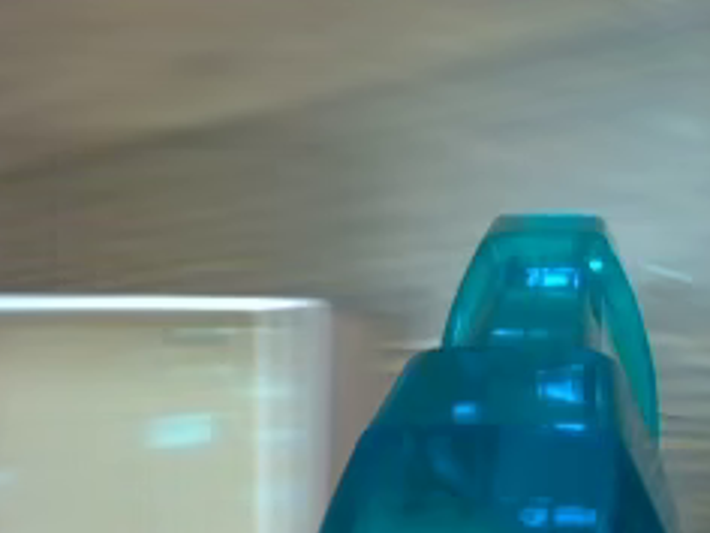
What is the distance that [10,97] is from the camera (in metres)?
0.437

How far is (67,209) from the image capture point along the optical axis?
1.390 ft

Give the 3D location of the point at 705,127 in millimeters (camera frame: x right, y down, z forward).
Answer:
(131, -52, 351)

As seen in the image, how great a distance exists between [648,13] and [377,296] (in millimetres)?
149

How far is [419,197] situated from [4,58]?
0.192 metres

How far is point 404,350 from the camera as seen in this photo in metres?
0.375

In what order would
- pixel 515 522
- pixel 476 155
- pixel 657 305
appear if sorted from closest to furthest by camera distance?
pixel 515 522 → pixel 657 305 → pixel 476 155

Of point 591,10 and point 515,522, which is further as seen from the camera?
point 591,10

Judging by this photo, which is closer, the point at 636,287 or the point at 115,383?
the point at 636,287

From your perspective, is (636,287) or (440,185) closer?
(636,287)

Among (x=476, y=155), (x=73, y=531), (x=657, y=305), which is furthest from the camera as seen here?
(x=73, y=531)

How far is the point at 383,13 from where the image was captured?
0.393 m

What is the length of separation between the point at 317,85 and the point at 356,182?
0.043 metres

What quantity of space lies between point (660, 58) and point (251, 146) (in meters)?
0.164

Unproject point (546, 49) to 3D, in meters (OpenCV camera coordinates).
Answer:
(0.074, -0.083, 0.372)

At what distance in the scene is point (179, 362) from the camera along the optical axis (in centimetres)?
39.9

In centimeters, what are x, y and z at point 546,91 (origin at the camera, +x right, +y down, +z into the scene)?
(7.4, -6.7, 37.1)

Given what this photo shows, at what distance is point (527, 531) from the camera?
7.7cm

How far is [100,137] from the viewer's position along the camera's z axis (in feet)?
1.388

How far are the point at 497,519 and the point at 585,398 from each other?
1.9cm

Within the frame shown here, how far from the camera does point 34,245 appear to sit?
426 millimetres

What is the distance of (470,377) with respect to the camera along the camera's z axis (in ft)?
0.315
